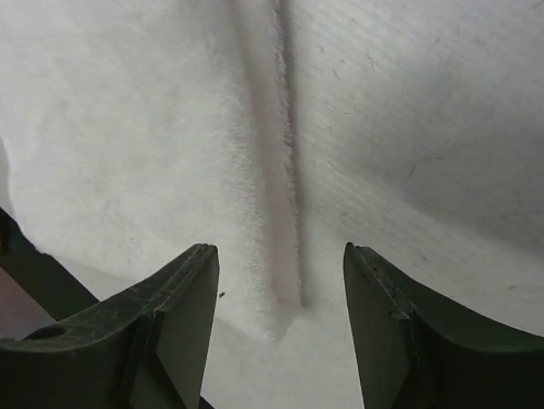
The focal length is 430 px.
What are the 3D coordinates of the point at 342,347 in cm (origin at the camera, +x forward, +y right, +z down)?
(23.7, 3.8, 7.8)

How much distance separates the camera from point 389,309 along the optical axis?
8.8cm

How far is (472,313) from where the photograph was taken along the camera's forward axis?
85 millimetres

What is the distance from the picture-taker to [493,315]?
172 millimetres

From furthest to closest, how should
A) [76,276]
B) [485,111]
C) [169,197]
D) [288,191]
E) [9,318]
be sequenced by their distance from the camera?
[9,318]
[76,276]
[169,197]
[288,191]
[485,111]

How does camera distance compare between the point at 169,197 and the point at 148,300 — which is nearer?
the point at 148,300

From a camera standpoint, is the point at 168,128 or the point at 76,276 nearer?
the point at 168,128

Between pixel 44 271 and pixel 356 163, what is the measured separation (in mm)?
405

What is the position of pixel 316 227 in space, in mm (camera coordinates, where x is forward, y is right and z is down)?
(204, 21, 11)

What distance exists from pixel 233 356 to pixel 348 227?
6.57 inches

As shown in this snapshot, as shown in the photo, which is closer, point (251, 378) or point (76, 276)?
point (251, 378)

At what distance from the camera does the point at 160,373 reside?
0.084 metres

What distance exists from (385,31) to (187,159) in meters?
0.108

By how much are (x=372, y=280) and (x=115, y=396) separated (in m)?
0.065

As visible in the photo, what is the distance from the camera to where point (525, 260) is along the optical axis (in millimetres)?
152

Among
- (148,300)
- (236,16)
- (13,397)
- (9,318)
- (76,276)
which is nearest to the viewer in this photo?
(13,397)

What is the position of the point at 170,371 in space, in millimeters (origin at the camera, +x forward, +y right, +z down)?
(90, -21, 34)

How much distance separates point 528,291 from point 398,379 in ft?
0.344

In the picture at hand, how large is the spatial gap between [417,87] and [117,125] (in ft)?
0.499

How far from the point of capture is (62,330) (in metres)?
0.075

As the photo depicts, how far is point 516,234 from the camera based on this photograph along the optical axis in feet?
0.492

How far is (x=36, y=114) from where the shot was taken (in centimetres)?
26.3

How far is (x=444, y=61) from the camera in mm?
136
